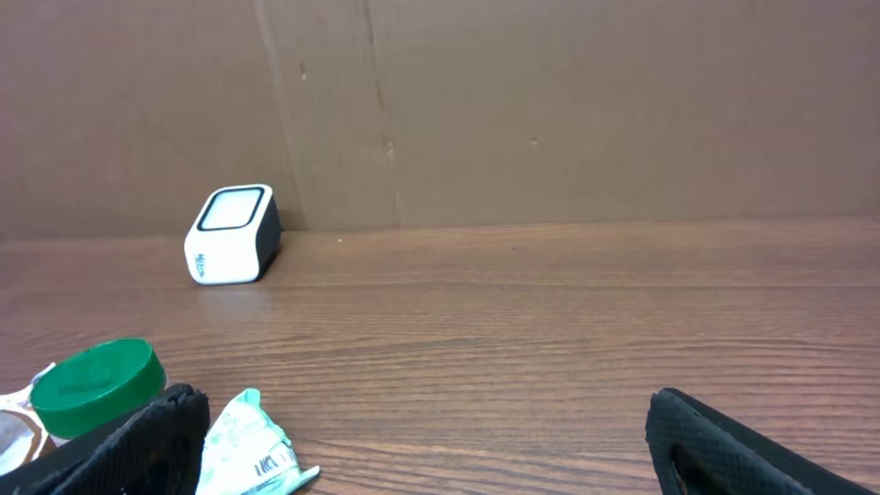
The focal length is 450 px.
| remaining stroke from the jaw tips to the green-lidded jar at [107, 378] (millimetres) | 142 |
| Up/down to aim the jaws at the soft white-and-green Kleenex tissue pack at [249, 458] (camera frame) | down |
| the soft white-and-green Kleenex tissue pack at [249, 458] left/right of gripper | left |
| gripper lateral delta to the green-lidded jar at [107, 378] (millimetres; use signs: + is left) | 205 |
| the soft white-and-green Kleenex tissue pack at [249, 458] approach-axis distance ahead of gripper (millimetres) | 124 |
